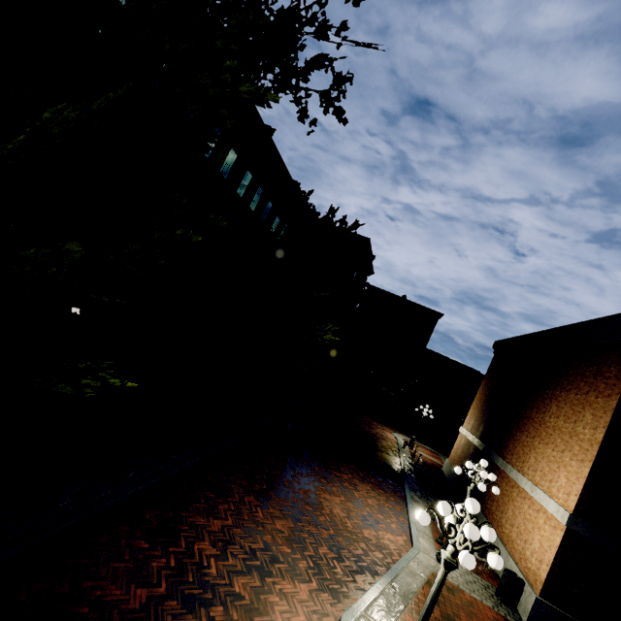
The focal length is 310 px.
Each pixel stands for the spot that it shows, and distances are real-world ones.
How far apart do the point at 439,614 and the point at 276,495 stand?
523 cm

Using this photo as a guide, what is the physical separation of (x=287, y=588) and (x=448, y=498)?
14.0 meters

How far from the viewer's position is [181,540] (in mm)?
6738

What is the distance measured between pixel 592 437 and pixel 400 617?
8228 millimetres

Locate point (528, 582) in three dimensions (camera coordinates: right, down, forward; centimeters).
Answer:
(700, 875, 998)

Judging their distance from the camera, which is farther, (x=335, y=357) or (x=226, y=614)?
(x=335, y=357)

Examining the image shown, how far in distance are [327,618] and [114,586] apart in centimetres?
429

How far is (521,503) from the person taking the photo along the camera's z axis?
12.2 m

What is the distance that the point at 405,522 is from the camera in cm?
1238

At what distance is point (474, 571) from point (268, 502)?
8000mm

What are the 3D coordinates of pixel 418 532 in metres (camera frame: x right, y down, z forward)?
(4.11, 8.42, 11.80)

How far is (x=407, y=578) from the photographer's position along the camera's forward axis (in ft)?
28.8

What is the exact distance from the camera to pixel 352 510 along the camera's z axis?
37.3 feet

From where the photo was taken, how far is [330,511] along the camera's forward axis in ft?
34.8

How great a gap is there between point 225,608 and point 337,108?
9.45 metres

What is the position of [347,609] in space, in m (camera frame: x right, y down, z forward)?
(0.82, 6.55, 6.79)

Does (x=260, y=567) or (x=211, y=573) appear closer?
(x=211, y=573)

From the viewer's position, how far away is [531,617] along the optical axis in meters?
9.29

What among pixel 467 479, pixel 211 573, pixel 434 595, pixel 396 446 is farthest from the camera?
pixel 396 446

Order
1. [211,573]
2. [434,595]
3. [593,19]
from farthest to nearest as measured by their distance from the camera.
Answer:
[593,19] → [211,573] → [434,595]

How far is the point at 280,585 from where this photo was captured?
6801 millimetres

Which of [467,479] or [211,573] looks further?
[467,479]

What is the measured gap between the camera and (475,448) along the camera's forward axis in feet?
62.2
